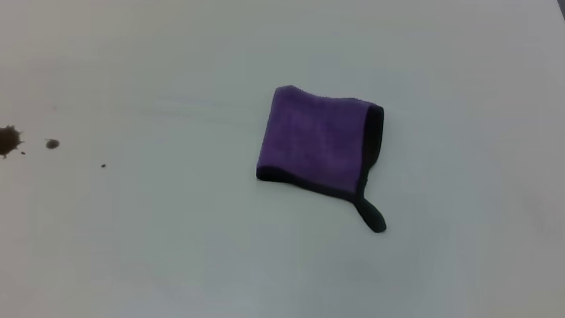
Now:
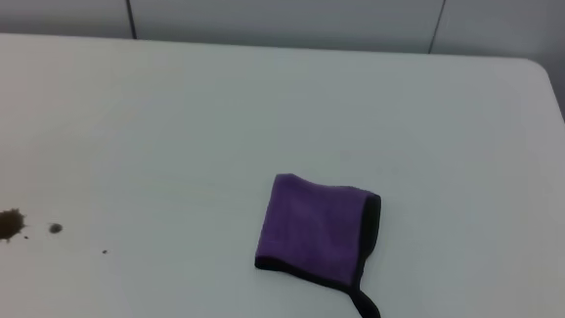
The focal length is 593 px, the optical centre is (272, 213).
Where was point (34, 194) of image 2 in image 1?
[29, 112]
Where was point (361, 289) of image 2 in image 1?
[365, 197]
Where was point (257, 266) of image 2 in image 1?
[259, 177]
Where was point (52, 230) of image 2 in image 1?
[49, 145]
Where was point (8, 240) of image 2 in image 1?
[4, 155]
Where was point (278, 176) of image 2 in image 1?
[278, 89]
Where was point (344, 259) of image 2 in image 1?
[347, 168]
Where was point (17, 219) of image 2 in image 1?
[13, 136]
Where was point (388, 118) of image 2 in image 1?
[390, 35]
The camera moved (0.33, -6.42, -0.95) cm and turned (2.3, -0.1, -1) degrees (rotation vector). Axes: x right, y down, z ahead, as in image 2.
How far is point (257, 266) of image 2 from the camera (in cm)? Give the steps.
In image 1: (259, 177)
Lens distortion: small
Corrected for the turn = (259, 177) rotated by (-2.3, 0.1, 1) degrees = (260, 201)
Shift in y = 201 - 266 = -65 px
Pixels from centre = 201 - 213 = -12 px
Depth = (focal length * move down - pixels from centre * move ahead) / shift = (593 * (-6.42) - (-12) * (-0.95)) / (-65) = (-3807.06 - 11.4) / (-65) = -3818.46 / (-65) = 58.7 cm
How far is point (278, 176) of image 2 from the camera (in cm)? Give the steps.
In image 1: (278, 89)
Lens distortion: small
Corrected for the turn = (278, 89) rotated by (-2.3, 0.1, 1) degrees = (281, 114)
Shift in y = 114 - 176 = -62 px
Pixels from centre = 114 - 213 = -99 px
Depth = (focal length * move down - pixels from centre * move ahead) / shift = (593 * (-6.42) - (-99) * (-0.95)) / (-62) = (-3807.06 - 94.05) / (-62) = -3901.11 / (-62) = 62.9 cm
